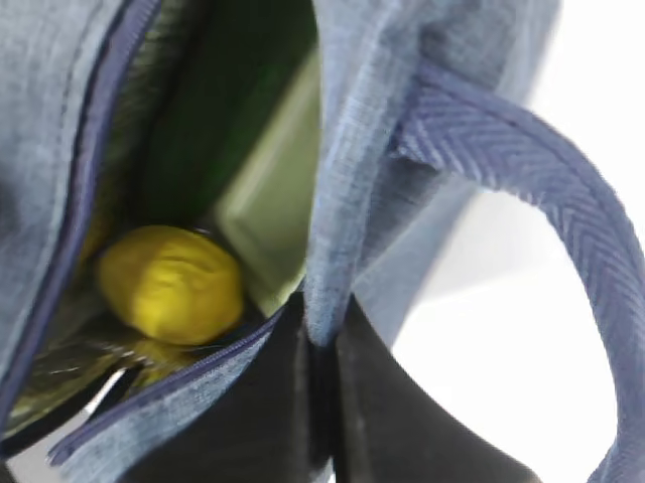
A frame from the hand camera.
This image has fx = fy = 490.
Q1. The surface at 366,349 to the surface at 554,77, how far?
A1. About 18.7 cm apart.

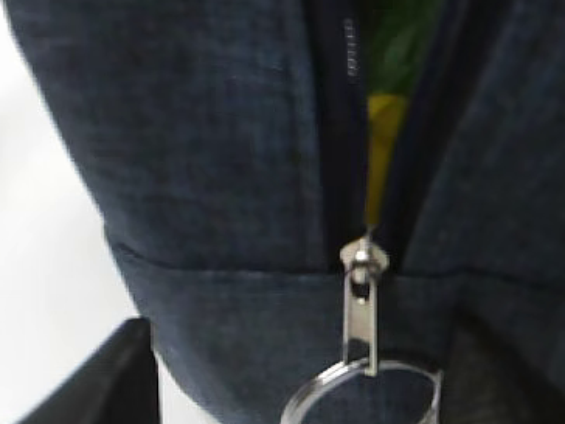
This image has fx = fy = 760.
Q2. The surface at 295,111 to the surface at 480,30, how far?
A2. About 2.5 cm apart.

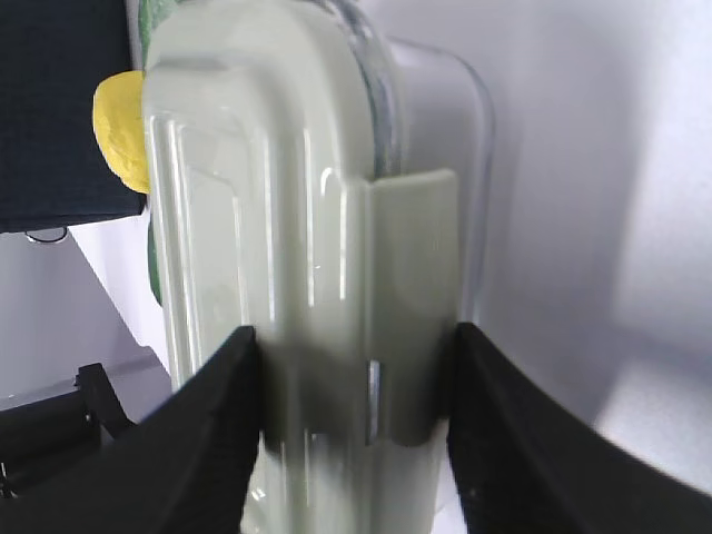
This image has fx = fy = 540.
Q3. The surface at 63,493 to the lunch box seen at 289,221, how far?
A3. About 5.2 cm apart.

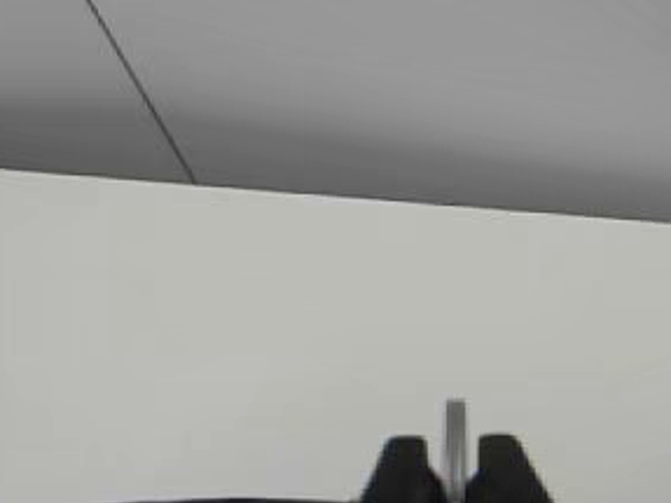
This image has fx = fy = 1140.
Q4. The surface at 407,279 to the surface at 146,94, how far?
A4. About 19.0 cm apart.

